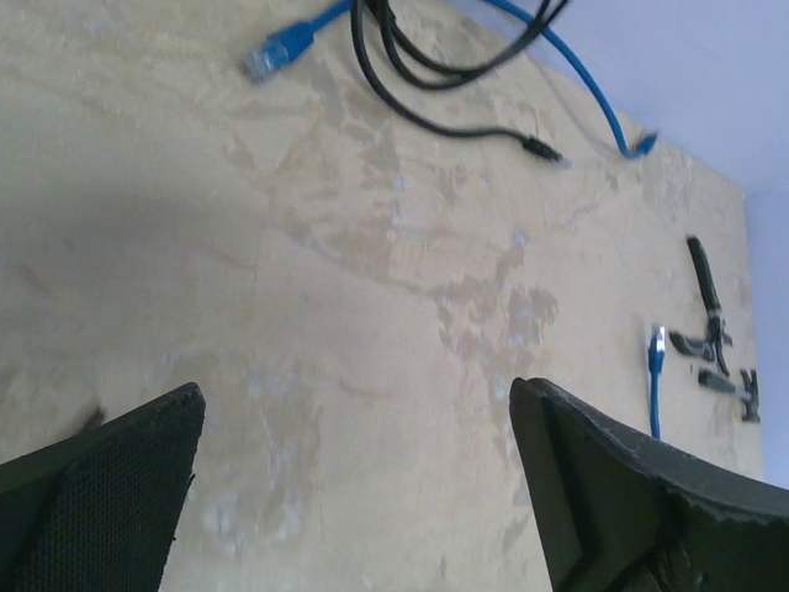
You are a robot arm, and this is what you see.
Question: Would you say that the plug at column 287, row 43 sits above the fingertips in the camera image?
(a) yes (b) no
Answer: (a)

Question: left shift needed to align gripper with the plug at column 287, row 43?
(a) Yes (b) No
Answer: (a)

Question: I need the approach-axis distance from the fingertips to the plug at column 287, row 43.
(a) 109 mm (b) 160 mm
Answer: (b)

